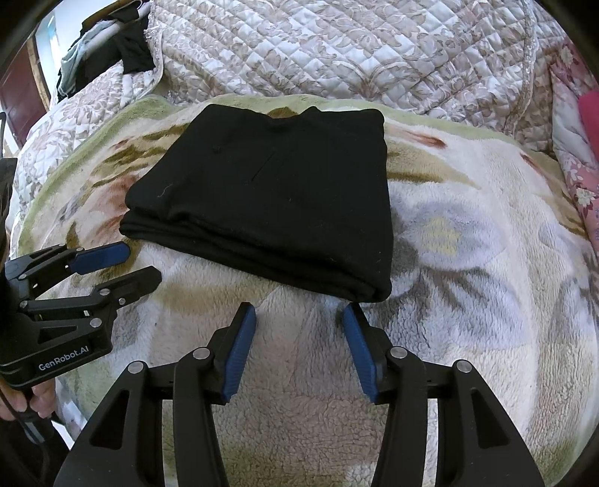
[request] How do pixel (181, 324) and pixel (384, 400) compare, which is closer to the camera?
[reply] pixel (384, 400)
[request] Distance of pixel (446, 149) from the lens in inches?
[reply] approx. 8.3 inches
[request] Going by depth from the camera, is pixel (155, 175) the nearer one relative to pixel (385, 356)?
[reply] no
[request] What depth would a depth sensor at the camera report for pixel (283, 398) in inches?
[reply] approx. 3.7 inches
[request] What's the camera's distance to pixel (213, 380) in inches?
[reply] approx. 2.6 inches
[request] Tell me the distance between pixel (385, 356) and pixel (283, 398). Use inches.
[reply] approx. 2.1 inches
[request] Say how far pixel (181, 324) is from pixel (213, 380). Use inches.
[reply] approx. 2.6 inches
